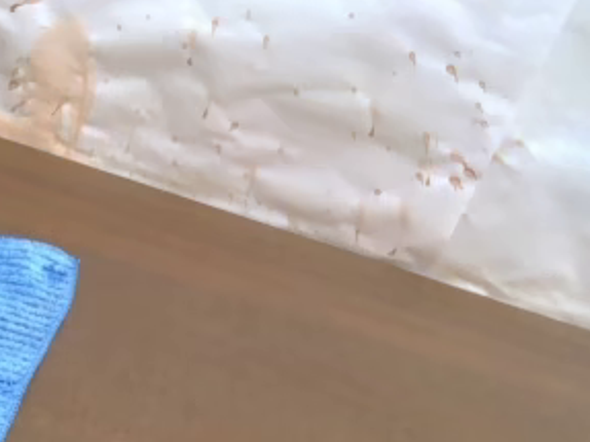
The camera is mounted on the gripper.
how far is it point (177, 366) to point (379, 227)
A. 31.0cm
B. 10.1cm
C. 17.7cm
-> A. 31.0cm
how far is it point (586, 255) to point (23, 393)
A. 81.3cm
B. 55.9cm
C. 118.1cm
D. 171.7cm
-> B. 55.9cm
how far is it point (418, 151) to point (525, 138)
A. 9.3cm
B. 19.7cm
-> A. 9.3cm
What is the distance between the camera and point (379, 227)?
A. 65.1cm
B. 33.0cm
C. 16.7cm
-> A. 65.1cm
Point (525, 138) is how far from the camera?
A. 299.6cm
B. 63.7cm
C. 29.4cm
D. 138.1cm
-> B. 63.7cm
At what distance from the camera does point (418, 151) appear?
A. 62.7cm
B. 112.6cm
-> A. 62.7cm
